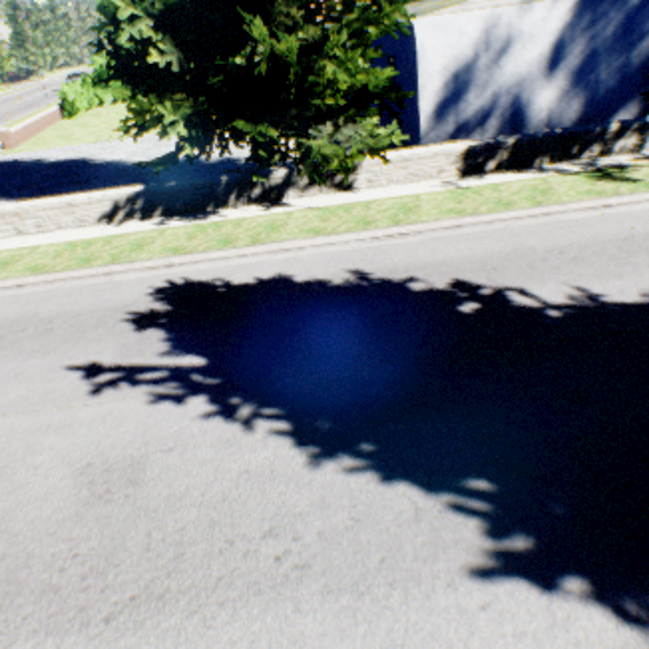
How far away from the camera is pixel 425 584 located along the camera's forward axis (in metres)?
5.02

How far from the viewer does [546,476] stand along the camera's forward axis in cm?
595

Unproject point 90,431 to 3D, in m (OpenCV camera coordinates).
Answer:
(-2.58, 1.13, 6.87)

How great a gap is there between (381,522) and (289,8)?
10938 mm

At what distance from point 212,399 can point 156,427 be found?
0.73 m

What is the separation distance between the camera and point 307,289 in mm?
9858

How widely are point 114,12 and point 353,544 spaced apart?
11.2 metres

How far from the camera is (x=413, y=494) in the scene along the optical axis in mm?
5821

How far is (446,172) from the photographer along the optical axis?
1451 cm

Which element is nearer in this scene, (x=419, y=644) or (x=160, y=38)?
(x=419, y=644)

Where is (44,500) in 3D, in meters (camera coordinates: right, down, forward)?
(-2.65, 1.63, 5.93)

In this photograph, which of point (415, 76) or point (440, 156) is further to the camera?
point (415, 76)

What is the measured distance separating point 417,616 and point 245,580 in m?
1.26

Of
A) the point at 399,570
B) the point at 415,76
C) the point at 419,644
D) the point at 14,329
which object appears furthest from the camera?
the point at 415,76

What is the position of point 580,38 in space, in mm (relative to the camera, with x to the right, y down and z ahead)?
(6728, -7716, 17214)

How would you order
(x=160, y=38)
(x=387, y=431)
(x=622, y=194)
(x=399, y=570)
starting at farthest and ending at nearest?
(x=622, y=194)
(x=160, y=38)
(x=387, y=431)
(x=399, y=570)

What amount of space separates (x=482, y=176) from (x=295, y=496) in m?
10.6

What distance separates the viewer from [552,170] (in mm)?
14397

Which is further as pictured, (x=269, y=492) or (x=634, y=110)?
(x=634, y=110)

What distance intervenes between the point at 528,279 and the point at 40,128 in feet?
94.0

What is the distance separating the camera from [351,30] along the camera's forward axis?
11751 millimetres

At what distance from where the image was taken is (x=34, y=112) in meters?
39.5

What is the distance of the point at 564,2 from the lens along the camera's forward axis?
16.7m
